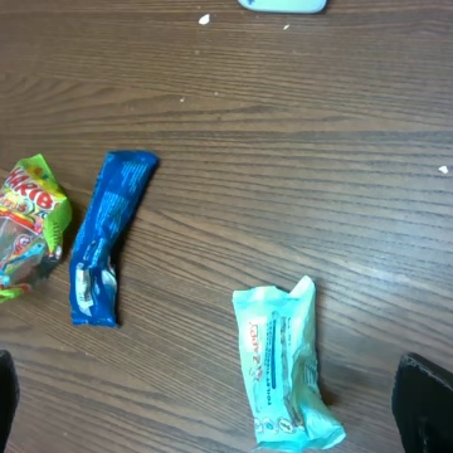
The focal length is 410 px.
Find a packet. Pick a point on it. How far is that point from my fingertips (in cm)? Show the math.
Where the fingertips would meet: at (201, 374), depth ≈ 9.5 cm
Packet: at (297, 425), depth ≈ 27.9 cm
Ahead = object depth − fingertip depth = 27.9 − 9.5 = 18.4 cm
Right of the fingertips ≈ 6.5 cm
Down from the fingertips ≈ 10.3 cm
Straight-line distance = √(ahead² + right² + down²) = √(18.4² + 6.5² + 10.3²) = 22.1 cm
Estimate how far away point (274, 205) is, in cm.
36.3
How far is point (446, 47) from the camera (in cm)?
32.7
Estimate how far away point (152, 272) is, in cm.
40.1
